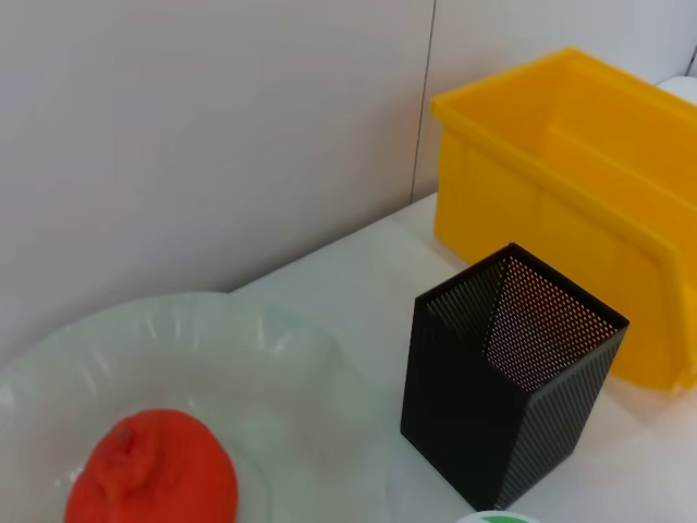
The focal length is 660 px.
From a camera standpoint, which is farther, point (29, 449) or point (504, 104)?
point (504, 104)

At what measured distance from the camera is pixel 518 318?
0.369m

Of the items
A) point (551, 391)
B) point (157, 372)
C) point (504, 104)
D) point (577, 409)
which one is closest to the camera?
point (551, 391)

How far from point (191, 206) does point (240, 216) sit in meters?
0.042

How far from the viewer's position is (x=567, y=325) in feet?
1.121

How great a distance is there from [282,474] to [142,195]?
0.180 meters

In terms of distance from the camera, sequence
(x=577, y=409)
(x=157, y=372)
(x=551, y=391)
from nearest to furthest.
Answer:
(x=551, y=391) < (x=577, y=409) < (x=157, y=372)

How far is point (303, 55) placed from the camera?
408 mm

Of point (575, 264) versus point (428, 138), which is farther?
point (428, 138)

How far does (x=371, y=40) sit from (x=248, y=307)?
0.193 meters

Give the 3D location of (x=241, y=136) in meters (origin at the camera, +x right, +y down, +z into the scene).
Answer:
(-0.062, -0.080, 0.414)

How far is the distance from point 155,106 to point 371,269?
204 millimetres

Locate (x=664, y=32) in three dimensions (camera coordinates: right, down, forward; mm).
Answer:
(326, -234, 674)

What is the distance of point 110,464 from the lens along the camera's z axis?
0.974 feet

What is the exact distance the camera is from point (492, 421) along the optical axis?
306 millimetres

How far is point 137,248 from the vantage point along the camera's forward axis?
413mm

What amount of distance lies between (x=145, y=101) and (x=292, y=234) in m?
0.168

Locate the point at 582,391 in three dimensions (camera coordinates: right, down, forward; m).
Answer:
(0.116, 0.062, 0.323)

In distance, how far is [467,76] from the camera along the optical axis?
0.522 metres

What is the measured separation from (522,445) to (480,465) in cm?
3.2

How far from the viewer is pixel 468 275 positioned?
0.338 m

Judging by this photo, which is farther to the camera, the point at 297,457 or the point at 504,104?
the point at 504,104

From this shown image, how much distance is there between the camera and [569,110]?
20.13 inches
